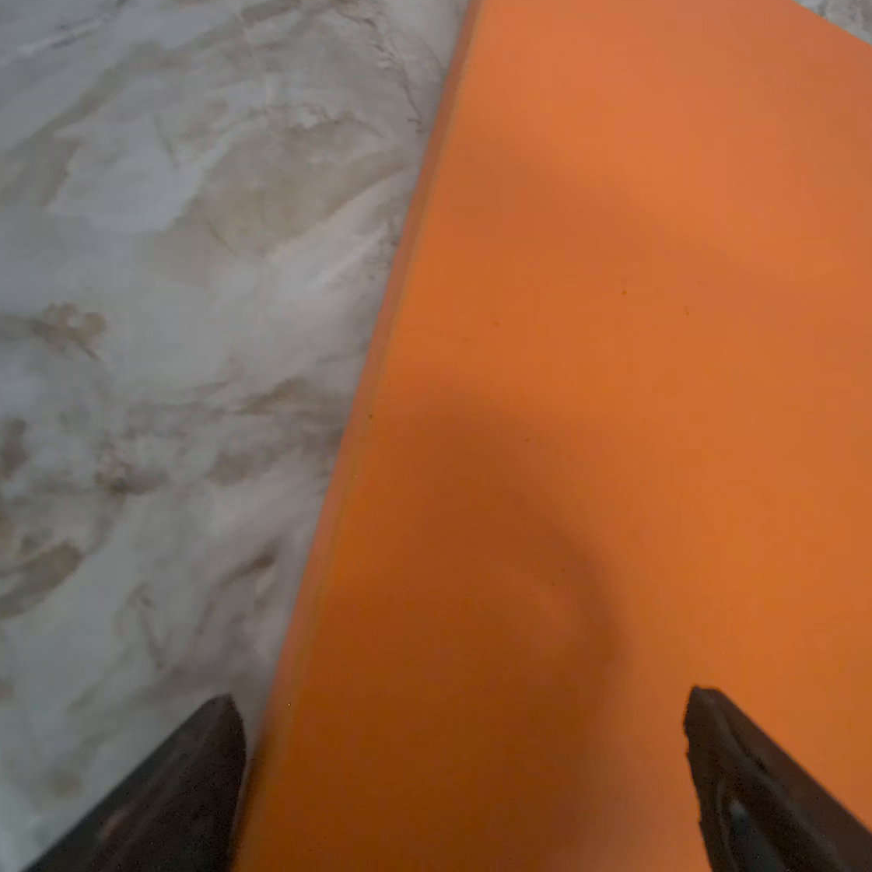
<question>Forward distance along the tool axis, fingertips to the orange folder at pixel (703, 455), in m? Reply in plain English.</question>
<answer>About 0.052 meters along the axis.</answer>
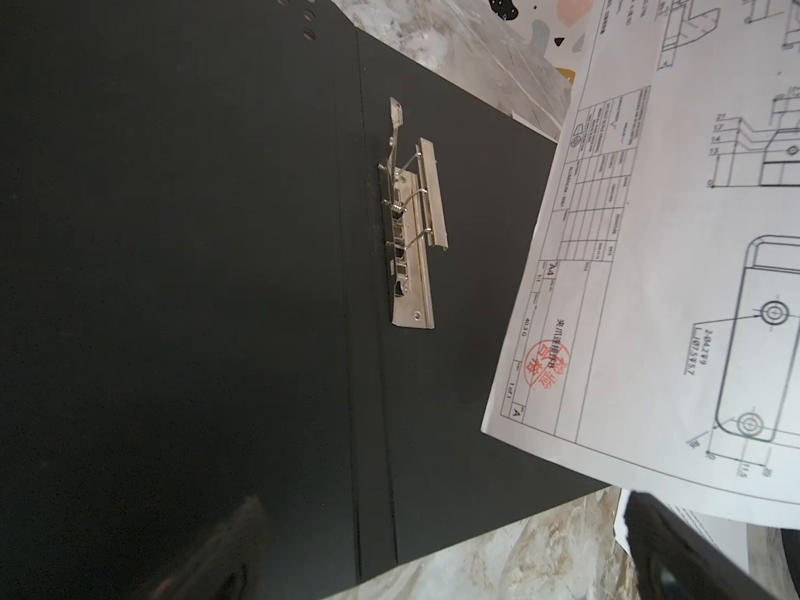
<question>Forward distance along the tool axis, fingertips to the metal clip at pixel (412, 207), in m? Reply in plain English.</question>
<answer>About 0.170 meters along the axis.</answer>
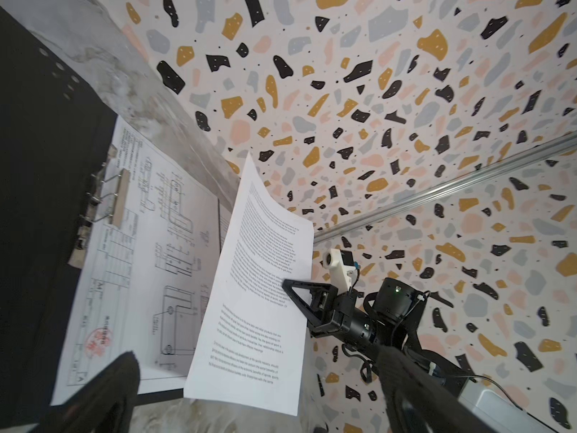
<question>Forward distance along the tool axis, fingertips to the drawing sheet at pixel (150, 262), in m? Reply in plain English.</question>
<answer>About 0.175 meters along the axis.</answer>
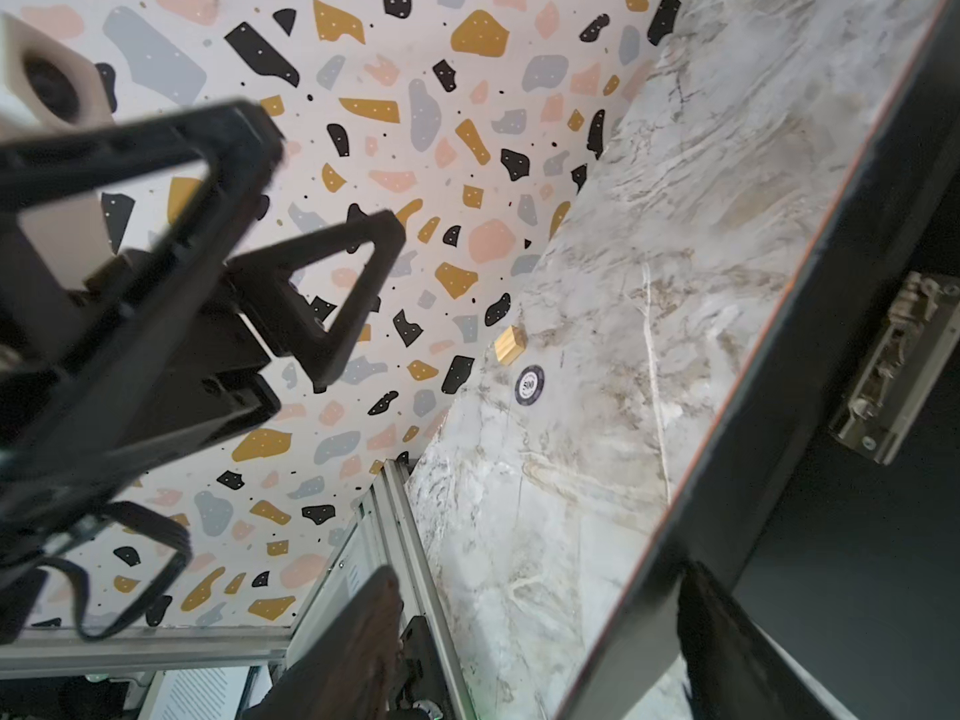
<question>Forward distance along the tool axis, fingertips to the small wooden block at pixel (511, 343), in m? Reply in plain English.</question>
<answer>About 0.367 meters along the axis.</answer>
